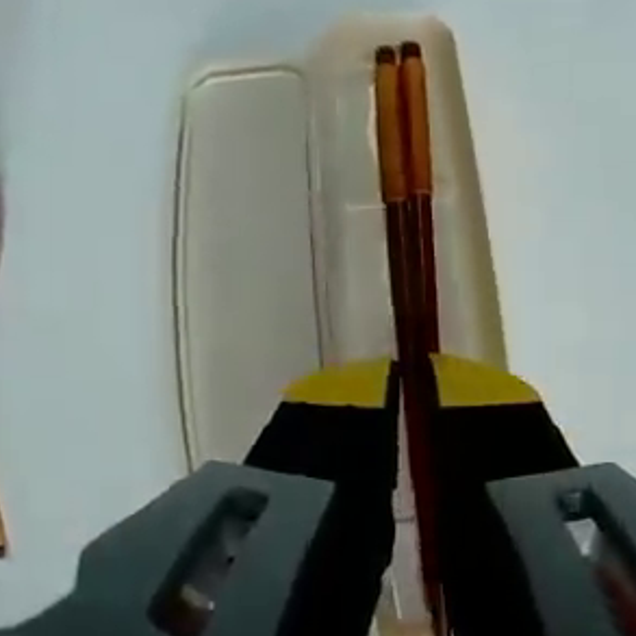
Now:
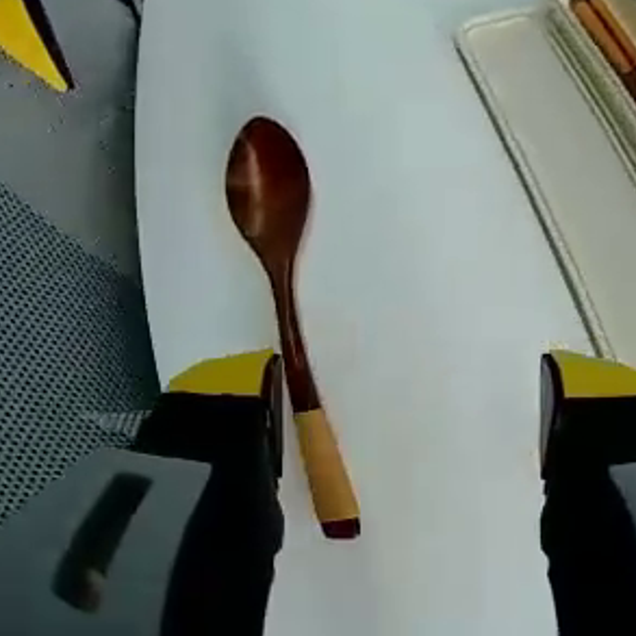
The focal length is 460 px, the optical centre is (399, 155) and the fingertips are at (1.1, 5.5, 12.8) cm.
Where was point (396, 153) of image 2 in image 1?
[70, 228]
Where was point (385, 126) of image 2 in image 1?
[72, 192]
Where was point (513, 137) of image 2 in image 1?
[184, 253]
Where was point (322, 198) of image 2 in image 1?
[6, 256]
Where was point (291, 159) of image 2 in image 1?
out of view
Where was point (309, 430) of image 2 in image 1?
out of view
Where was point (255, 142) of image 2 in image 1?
out of view
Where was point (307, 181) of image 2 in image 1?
out of view
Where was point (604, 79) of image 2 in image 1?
[345, 205]
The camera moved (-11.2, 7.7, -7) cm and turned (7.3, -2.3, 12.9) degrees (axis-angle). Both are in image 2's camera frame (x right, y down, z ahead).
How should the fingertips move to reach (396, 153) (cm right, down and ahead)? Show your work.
Same point in image 1: (70, 228)
Lens distortion: too large to triangulate
Estimated depth: about 21.5 cm
Right of the camera = (x - centre x) * depth / focal length = (396 - 399) * 21.5 / 460 = -0.1 cm
Down from the camera = (y - centre y) * depth / focal length = (153 - 155) * 21.5 / 460 = -0.1 cm
From the fingertips = (right, down, depth) - fingertips = (-0.1, -0.1, 21.5) - (1.1, 5.5, 12.8) = (-1.2, -5.6, 8.7) cm
Between the fingers? no
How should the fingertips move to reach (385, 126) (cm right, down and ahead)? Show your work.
Same point in image 1: (72, 192)
Lens distortion: too large to triangulate
Estimated depth: about 22.3 cm
Right of the camera = (x - centre x) * depth / focal length = (385 - 399) * 22.3 / 460 = -0.7 cm
Down from the camera = (y - centre y) * depth / focal length = (126 - 155) * 22.3 / 460 = -1.4 cm
From the fingertips = (right, down, depth) - fingertips = (-0.7, -1.4, 22.3) - (1.1, 5.5, 12.8) = (-1.8, -6.9, 9.5) cm
Between the fingers? no
